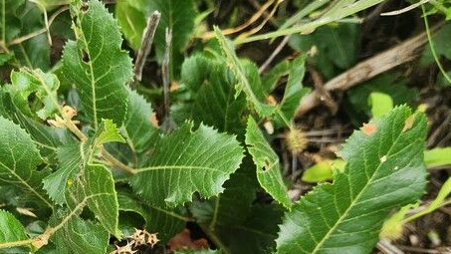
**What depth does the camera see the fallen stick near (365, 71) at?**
approximately 58.7 cm

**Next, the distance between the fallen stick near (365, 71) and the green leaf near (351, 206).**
approximately 14.6 cm

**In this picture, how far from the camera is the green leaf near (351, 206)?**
approximately 48.3 cm

